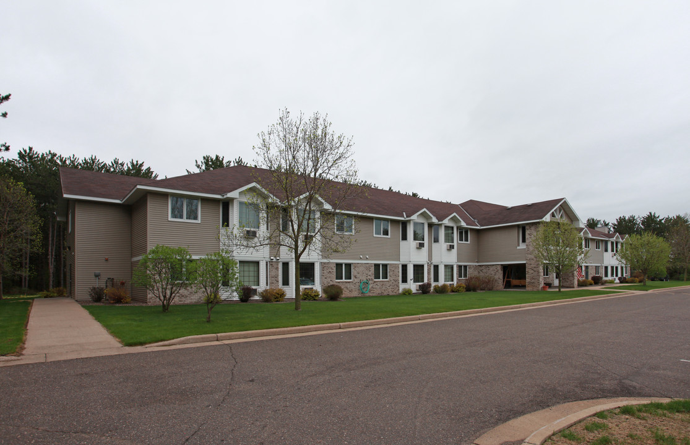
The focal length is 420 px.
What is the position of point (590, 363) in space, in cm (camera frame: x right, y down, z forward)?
(476, 273, 820)

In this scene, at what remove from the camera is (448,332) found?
11.6 meters

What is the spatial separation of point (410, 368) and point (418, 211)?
912 inches

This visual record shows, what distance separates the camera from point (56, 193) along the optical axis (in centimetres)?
3916

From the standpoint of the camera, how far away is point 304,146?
15.7 metres

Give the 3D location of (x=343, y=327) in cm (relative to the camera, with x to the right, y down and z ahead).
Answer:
(-5, 310, 1248)

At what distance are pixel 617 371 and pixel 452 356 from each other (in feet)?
9.46

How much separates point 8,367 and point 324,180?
36.8 ft

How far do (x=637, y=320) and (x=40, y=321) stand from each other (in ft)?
63.8

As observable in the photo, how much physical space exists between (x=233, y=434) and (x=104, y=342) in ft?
21.3

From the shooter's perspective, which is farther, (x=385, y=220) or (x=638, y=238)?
(x=638, y=238)

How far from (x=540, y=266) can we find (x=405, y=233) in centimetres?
1135

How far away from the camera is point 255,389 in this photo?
20.6ft

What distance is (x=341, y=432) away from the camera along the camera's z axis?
470 cm

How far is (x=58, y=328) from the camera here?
1141cm

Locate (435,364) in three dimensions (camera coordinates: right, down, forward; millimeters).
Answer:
(1696, 2659, 7879)

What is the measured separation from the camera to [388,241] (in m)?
29.0

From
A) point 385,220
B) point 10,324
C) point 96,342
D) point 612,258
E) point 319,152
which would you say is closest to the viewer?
point 96,342

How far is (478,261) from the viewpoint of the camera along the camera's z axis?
121 ft

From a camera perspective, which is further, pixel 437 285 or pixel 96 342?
pixel 437 285

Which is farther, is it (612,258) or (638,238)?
(612,258)

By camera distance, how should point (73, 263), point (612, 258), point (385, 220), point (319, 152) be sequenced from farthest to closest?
point (612, 258) > point (385, 220) > point (73, 263) > point (319, 152)

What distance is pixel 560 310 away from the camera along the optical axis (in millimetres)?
18047
